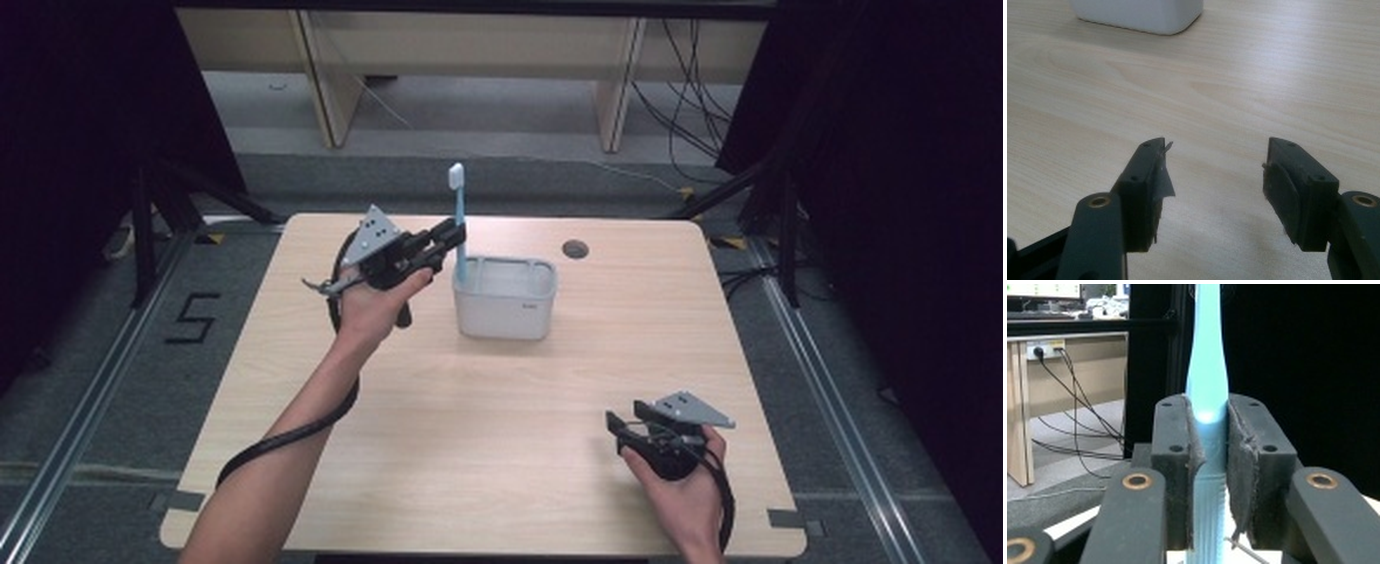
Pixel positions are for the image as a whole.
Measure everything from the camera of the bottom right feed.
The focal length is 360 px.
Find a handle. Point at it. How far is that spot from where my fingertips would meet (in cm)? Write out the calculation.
Where the fingertips would meet: at (1209, 423), depth ~ 11.4 cm
Handle: at (1209, 406), depth ~ 9.8 cm
Ahead = object depth - fingertip depth = 9.8 - 11.4 = -1.6 cm
Right of the fingertips ~ -0.1 cm
Down from the fingertips ~ -0.6 cm
Total distance = sqrt(ahead**2 + right**2 + down**2) = sqrt((-1.6)**2 + (-0.1)**2 + (-0.6)**2) = 1.7 cm
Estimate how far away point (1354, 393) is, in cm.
104.1
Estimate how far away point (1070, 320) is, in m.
1.033
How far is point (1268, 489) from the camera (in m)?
0.076
